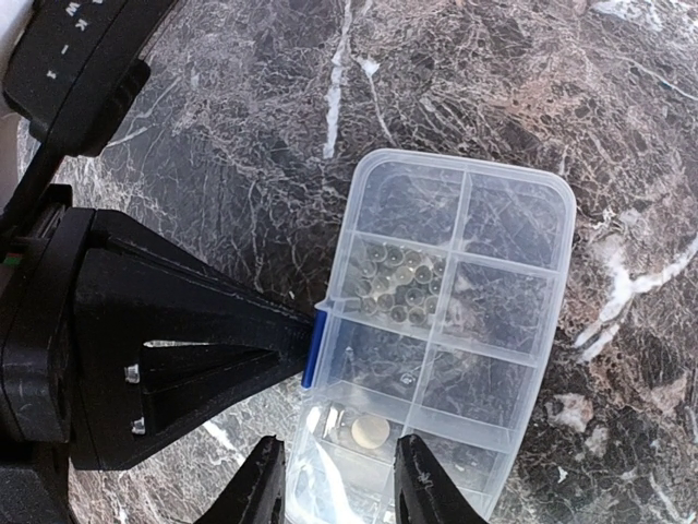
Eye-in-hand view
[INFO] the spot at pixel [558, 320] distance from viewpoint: 0.10 metres
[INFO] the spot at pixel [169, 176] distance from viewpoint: 0.17 metres
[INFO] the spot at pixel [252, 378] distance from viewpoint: 0.11 metres
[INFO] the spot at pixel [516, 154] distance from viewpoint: 0.11 metres
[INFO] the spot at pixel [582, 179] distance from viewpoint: 0.10 metres
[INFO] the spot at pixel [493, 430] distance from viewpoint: 0.10 metres
